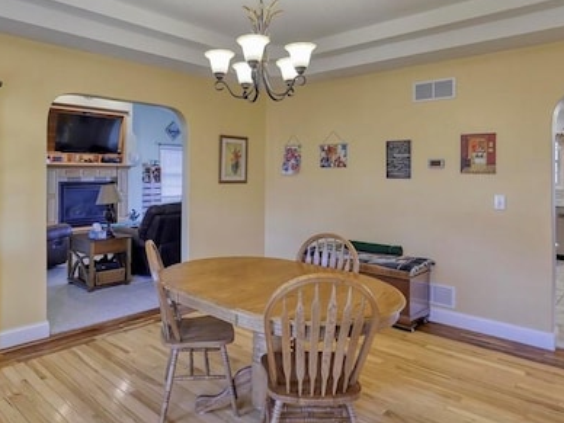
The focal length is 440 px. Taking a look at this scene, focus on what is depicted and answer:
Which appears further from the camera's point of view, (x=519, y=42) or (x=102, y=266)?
(x=102, y=266)

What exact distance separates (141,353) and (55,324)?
1.09 meters

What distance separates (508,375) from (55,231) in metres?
5.64

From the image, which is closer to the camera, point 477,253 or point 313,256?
point 313,256

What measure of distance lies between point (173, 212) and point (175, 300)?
123 inches

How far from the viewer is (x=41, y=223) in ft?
11.5

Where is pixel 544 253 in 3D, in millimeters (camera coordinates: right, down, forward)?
(2077, 331, 3613)

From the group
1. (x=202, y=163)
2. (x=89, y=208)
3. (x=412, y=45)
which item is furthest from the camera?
(x=89, y=208)

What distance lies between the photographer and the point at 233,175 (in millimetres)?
4976

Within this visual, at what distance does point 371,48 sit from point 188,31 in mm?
1642

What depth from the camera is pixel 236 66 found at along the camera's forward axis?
8.49ft

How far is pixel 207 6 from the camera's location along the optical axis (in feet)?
10.8

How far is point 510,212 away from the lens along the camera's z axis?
375cm

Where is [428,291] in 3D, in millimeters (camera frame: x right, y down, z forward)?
(1338, 733, 4156)

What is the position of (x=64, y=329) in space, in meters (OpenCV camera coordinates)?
(-1.88, 1.01, 3.78)

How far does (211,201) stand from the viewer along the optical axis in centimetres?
477

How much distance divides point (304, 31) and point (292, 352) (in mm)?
2863

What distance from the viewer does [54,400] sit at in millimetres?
2605

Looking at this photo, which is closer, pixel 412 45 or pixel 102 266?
pixel 412 45

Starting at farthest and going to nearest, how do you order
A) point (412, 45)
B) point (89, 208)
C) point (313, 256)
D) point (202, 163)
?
point (89, 208) > point (202, 163) > point (412, 45) > point (313, 256)

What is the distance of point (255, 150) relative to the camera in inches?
206

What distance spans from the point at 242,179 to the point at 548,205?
2988mm

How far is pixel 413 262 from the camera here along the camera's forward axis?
13.1ft
